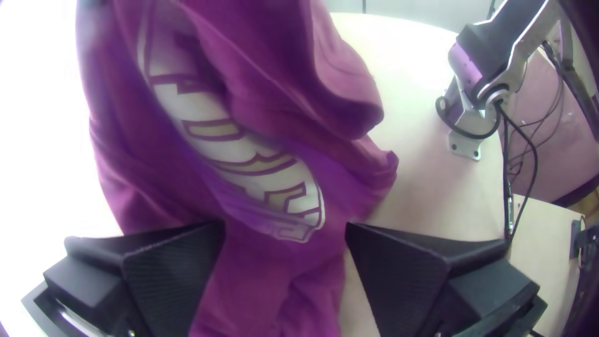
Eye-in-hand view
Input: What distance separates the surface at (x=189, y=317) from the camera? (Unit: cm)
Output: Its depth is about 6.8cm.
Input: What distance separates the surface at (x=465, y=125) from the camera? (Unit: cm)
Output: Its depth is about 18.5cm.
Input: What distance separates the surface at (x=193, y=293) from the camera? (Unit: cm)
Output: Its depth is about 7.3cm.
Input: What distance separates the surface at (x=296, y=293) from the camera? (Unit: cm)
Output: Its depth is about 18.8cm.
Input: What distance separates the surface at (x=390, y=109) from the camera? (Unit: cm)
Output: Its depth is about 25.4cm.
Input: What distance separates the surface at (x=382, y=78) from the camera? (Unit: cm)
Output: Its depth is about 27.3cm.
